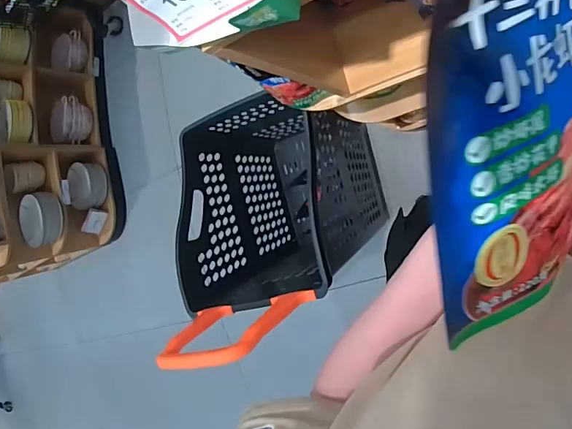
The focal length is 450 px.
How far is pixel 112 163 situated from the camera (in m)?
2.151

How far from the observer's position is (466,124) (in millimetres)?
133

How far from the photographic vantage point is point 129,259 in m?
2.090

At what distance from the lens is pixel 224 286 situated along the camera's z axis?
1180 mm

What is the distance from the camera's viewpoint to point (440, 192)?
14.2 cm

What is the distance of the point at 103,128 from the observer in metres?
2.207

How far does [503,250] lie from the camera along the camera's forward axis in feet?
0.550

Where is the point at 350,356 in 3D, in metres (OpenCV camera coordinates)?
(0.050, 0.120, 0.366)

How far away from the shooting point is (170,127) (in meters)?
1.983

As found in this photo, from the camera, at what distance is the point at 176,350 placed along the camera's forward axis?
833 mm
